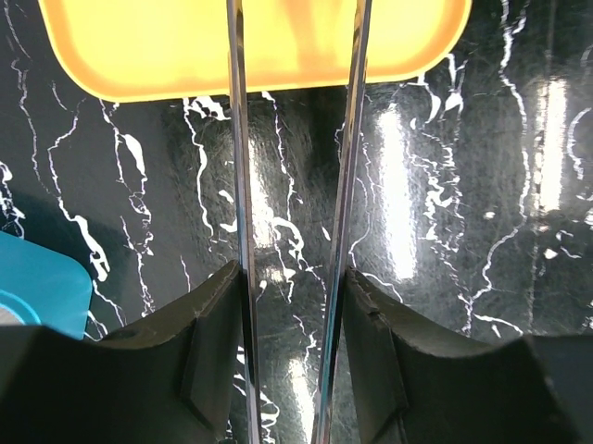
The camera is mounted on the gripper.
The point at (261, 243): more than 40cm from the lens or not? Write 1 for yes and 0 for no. 0
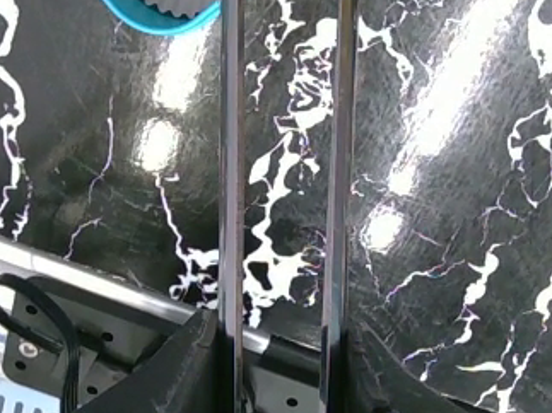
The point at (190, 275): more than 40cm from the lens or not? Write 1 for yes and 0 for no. 0
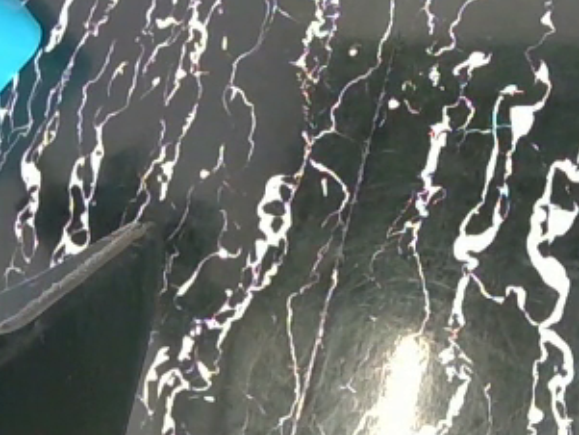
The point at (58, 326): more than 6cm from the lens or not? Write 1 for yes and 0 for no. 1
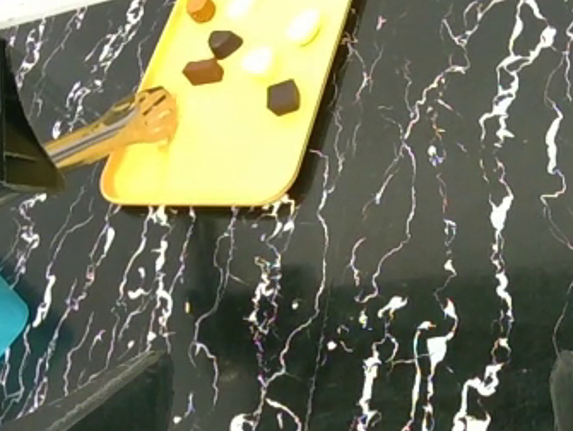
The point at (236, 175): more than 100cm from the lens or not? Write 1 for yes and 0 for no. 0
